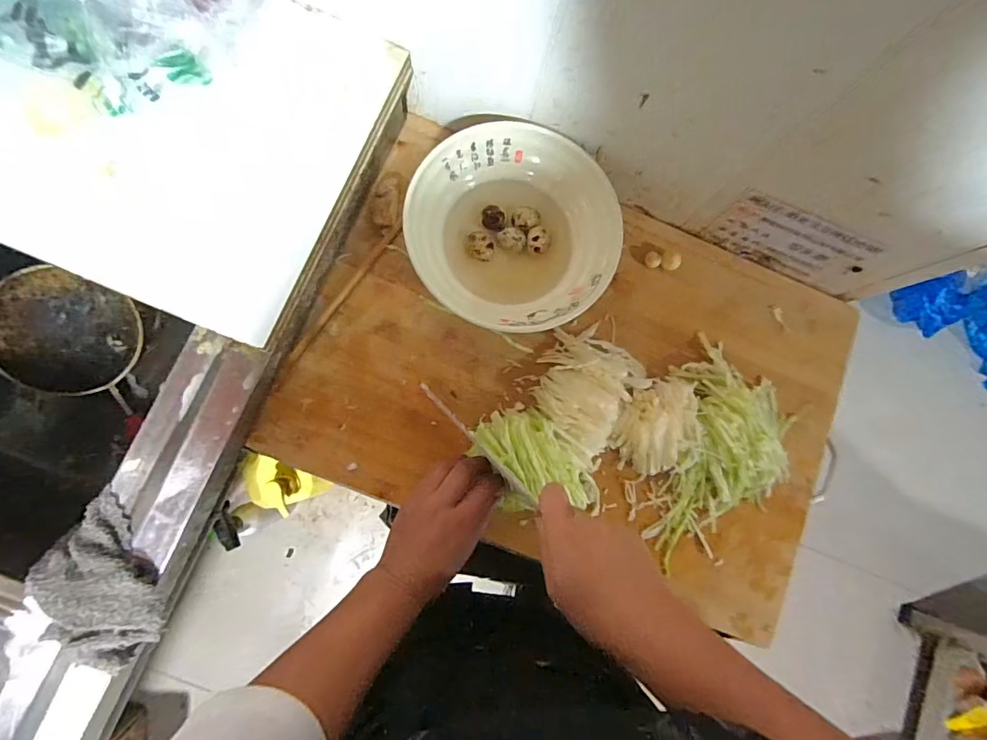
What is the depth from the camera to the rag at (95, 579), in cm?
37.9
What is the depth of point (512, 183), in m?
0.448
